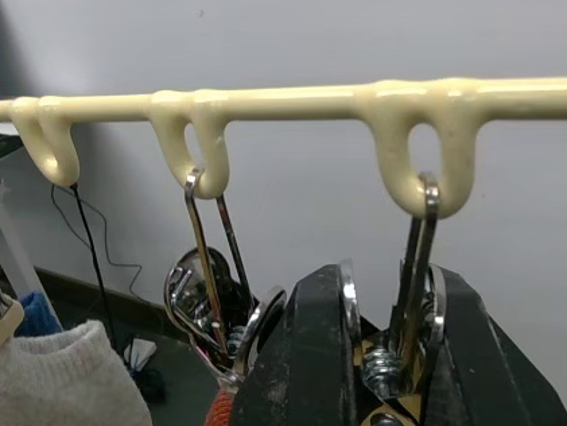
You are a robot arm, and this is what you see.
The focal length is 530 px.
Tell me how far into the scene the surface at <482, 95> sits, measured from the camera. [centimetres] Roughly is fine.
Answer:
Around 7 centimeters.
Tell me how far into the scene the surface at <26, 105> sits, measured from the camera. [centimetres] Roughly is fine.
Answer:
Around 11 centimeters.
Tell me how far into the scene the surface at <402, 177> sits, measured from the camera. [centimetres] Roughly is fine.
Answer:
Around 8 centimeters.
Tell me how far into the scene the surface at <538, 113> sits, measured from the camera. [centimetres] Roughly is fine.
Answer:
Around 7 centimeters.
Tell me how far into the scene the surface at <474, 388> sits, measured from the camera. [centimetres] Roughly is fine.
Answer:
Around 7 centimeters.
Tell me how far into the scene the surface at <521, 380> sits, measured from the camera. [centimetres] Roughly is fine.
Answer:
Around 7 centimeters.
